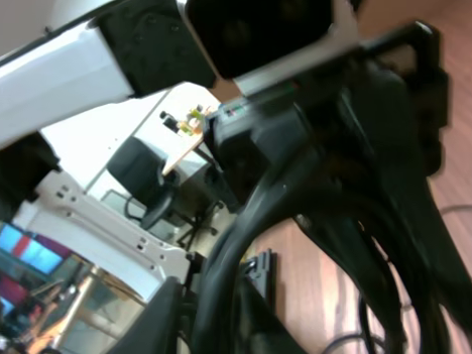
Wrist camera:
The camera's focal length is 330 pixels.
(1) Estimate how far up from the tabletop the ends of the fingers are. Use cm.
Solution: 28.2 cm.
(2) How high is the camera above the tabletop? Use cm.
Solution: 33.1 cm.
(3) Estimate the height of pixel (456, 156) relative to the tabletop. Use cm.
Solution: 0.0 cm.
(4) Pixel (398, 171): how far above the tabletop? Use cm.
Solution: 25.9 cm.
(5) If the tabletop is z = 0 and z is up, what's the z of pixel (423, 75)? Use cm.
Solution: 25.1 cm.
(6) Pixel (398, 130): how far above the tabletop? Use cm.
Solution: 26.4 cm.
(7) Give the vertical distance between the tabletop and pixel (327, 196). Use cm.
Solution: 26.8 cm.
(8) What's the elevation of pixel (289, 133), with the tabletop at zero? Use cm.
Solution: 28.3 cm.
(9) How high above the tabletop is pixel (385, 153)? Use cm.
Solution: 26.3 cm.
